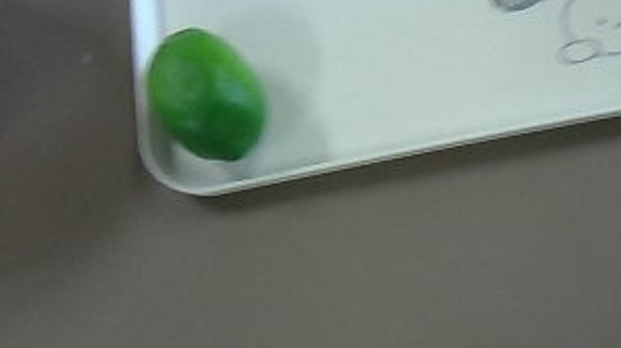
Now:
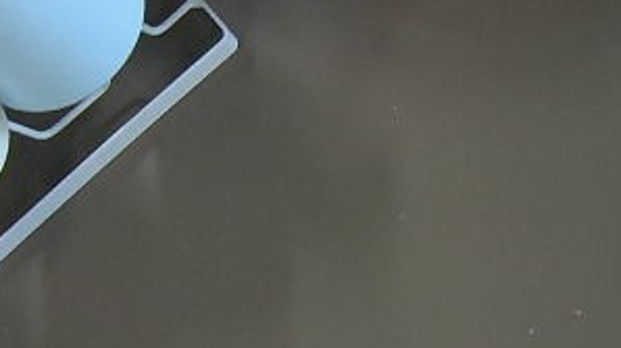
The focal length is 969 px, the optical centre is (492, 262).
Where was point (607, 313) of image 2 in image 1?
out of view
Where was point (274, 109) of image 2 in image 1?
out of view
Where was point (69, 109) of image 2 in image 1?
out of view
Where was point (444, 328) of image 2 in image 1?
out of view
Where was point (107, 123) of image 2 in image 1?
out of view
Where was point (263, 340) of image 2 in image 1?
out of view
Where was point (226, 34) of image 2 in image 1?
out of view
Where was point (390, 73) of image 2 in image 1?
out of view
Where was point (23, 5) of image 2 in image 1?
out of view
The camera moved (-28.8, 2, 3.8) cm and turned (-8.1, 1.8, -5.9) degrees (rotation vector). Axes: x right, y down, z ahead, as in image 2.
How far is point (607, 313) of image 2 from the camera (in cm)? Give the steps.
Same point in image 1: out of view, so can't triangulate
Depth ≈ 43.1 cm
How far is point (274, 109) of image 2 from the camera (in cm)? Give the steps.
Same point in image 1: out of view, so can't triangulate
Depth ≈ 45.7 cm
